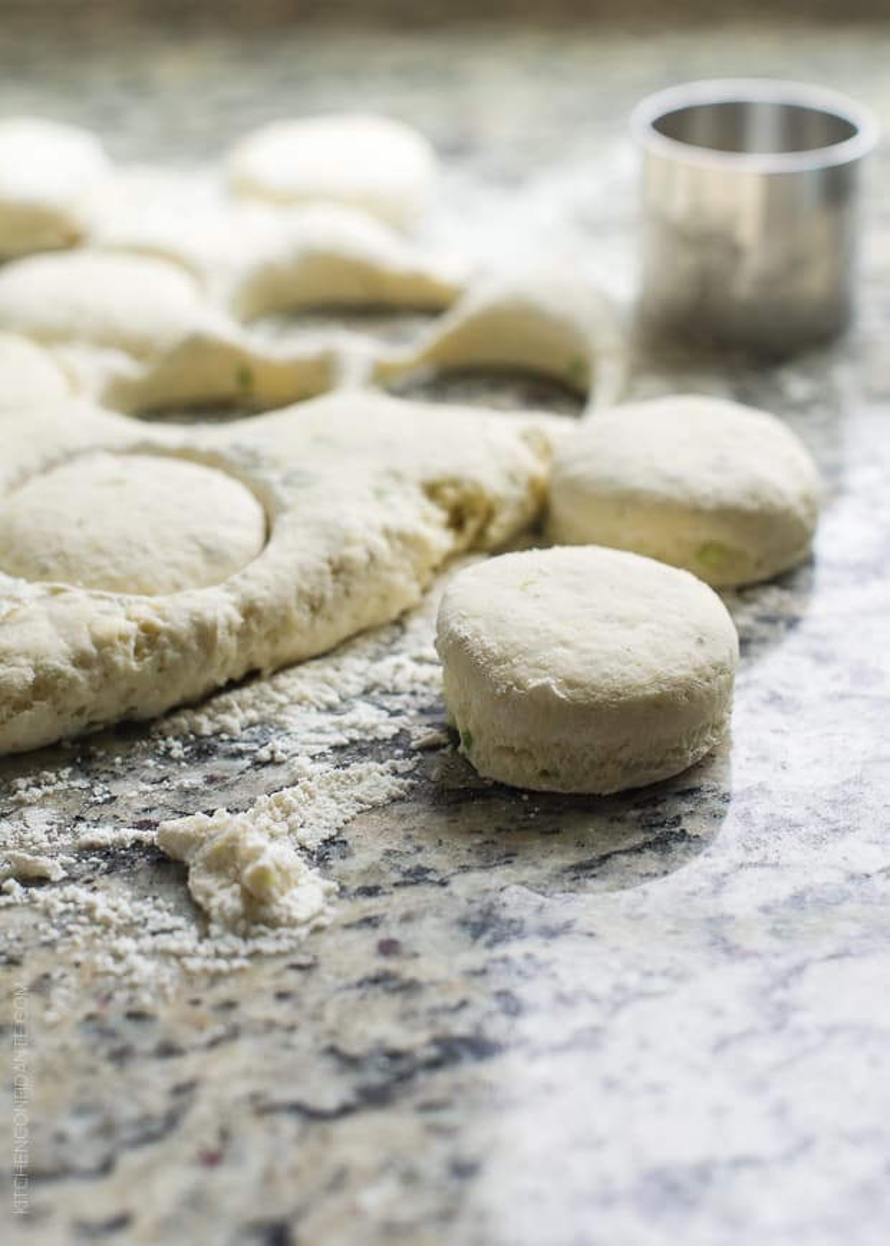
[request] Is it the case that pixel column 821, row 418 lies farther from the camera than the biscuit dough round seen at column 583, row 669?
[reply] yes
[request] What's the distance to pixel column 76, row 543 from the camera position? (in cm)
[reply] 51.3 cm
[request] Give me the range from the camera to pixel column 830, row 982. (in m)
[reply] 0.438 m
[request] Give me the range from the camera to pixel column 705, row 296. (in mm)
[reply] 642 mm
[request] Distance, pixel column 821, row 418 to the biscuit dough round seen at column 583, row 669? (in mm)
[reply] 175 mm
